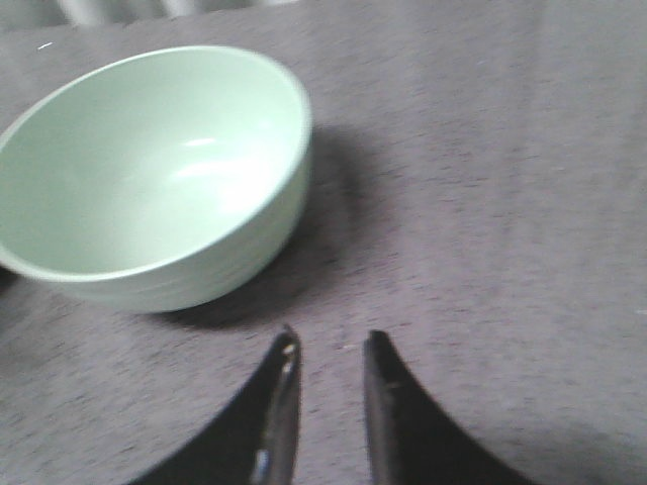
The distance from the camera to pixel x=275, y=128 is 334 mm.
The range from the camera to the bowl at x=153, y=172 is 378 mm.
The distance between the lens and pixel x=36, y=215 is 310 mm.
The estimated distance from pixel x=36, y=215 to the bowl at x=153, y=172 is 90 mm.
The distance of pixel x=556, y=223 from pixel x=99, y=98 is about 320 mm.
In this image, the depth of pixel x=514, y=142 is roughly 372 mm.
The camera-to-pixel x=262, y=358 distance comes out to 289 mm.
